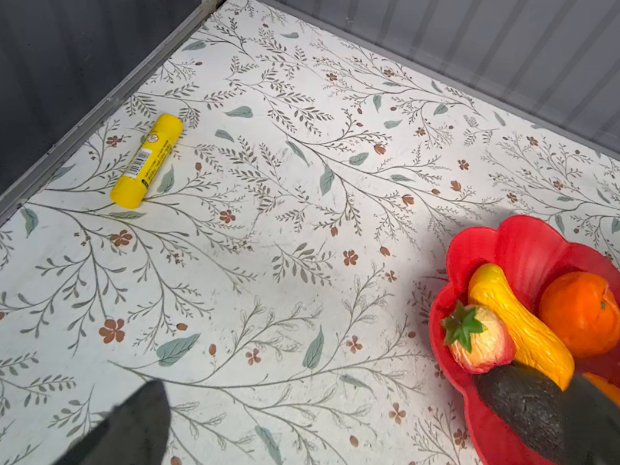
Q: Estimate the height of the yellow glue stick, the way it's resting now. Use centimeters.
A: 2.5
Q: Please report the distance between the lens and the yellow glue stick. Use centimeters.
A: 35.5
